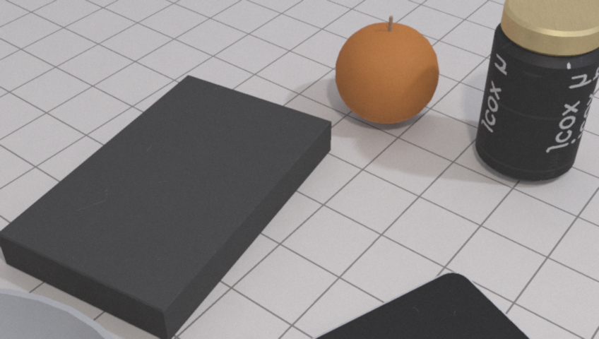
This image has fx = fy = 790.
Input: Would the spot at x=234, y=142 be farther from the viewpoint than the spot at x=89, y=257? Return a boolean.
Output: true
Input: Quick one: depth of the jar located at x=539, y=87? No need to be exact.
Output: I'd say 0.43 m.
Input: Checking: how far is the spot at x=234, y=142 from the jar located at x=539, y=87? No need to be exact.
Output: It comes to 0.18 m.
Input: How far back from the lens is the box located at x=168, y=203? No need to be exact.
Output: It's roughly 0.43 m from the lens.
